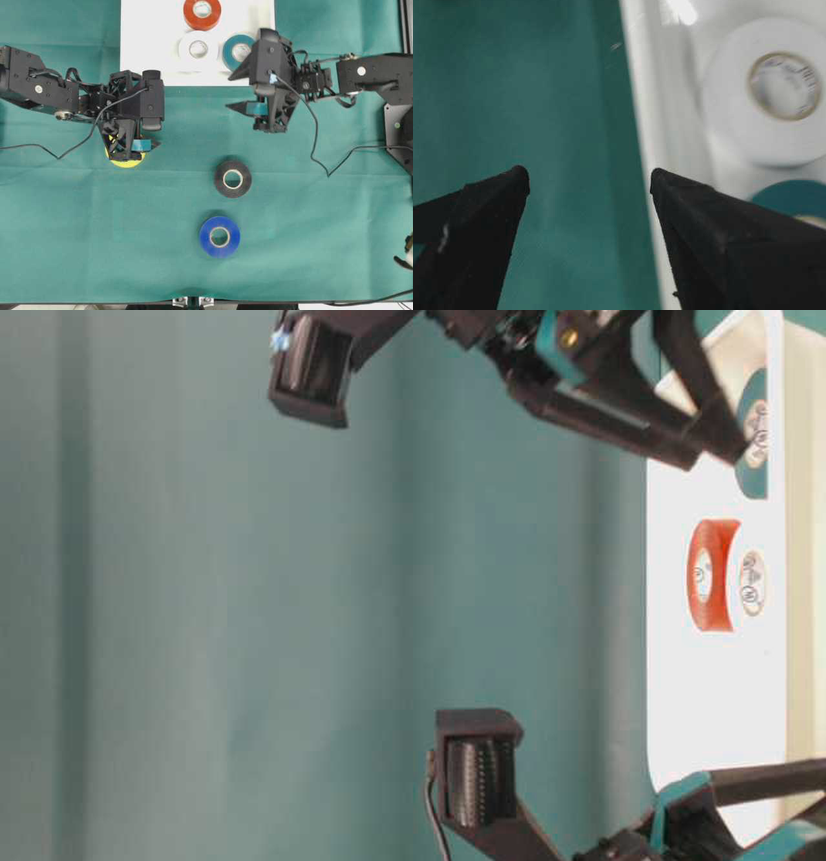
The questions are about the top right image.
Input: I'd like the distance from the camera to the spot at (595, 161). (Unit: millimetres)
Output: 254 mm
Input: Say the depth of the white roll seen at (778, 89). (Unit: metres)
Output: 0.271 m
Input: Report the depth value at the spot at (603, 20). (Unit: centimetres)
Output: 27.4 cm
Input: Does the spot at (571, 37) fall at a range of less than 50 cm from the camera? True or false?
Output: True
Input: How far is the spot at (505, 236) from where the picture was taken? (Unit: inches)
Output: 5.1 in
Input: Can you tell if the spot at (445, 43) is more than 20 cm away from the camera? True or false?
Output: True
